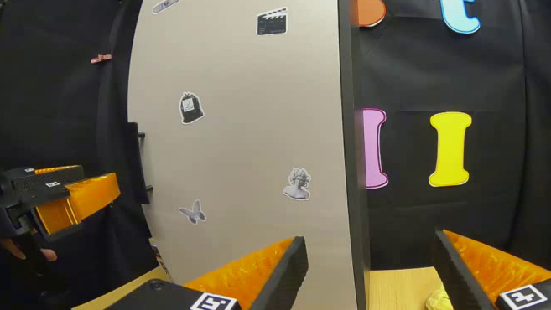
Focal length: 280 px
distance from camera to point column 324, row 23	26 cm.
distance from camera to point column 267, row 177	32 cm.
distance from camera to point column 497, row 241	67 cm.
distance from camera to point column 465, row 61	63 cm.
distance from camera to point column 408, row 126	72 cm.
